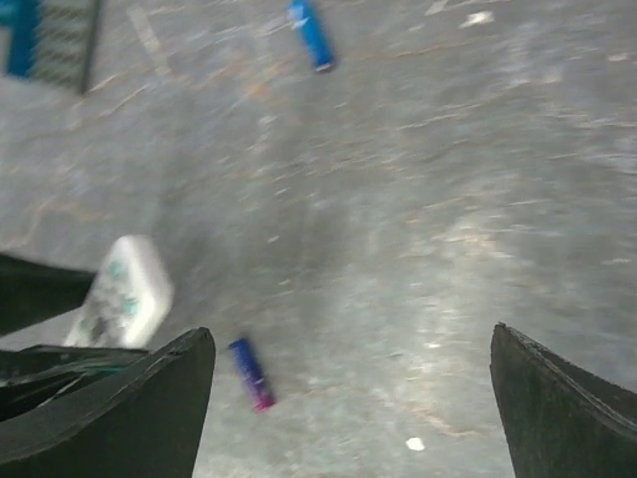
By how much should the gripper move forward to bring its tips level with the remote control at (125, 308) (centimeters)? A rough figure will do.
~8 centimeters
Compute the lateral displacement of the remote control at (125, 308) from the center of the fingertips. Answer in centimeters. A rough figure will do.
left: 12 centimeters
